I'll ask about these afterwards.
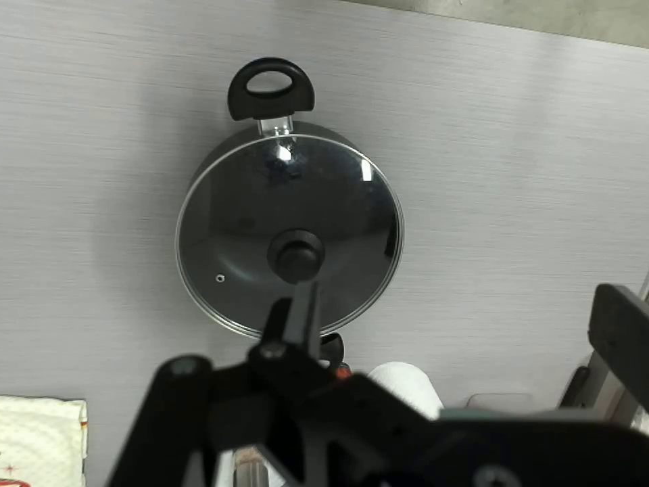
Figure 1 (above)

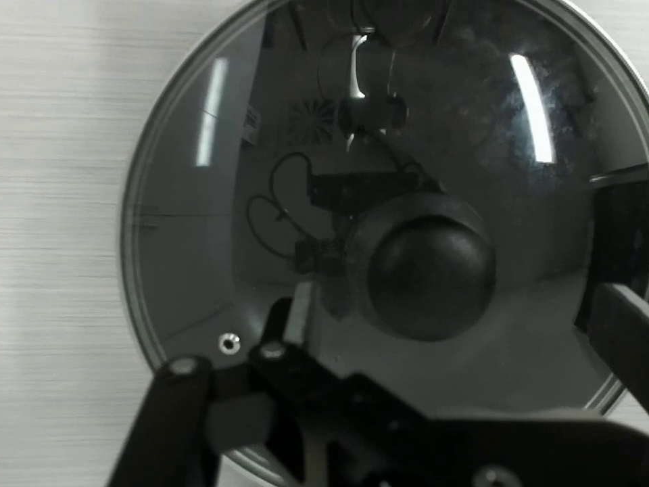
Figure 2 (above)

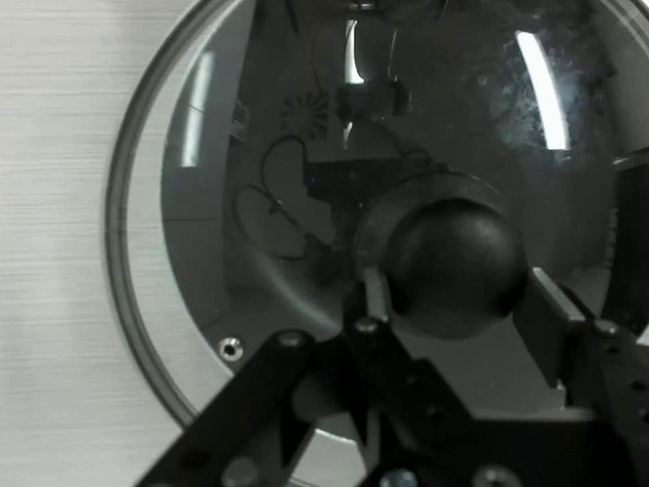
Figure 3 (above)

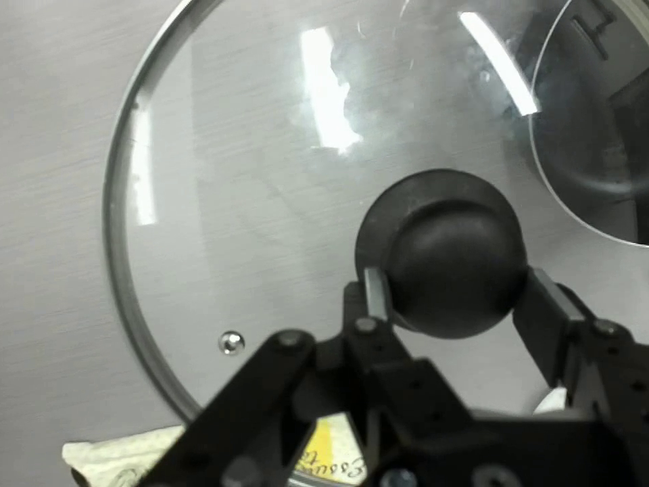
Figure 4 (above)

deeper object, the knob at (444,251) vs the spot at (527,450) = knob at (444,251)
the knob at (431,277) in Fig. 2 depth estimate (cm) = 17.4
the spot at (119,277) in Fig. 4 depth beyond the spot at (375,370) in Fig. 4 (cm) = 10.7
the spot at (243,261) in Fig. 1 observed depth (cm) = 56.4
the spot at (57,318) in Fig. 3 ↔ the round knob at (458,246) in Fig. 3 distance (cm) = 31.9
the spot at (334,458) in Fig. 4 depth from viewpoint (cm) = 69.2
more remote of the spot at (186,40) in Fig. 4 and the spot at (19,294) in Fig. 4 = spot at (19,294) in Fig. 4
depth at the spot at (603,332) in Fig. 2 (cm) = 14.8
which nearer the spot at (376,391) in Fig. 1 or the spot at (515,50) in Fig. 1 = spot at (376,391) in Fig. 1
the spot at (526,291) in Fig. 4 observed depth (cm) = 15.7
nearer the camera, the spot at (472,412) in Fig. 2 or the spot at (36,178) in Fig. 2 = spot at (472,412) in Fig. 2
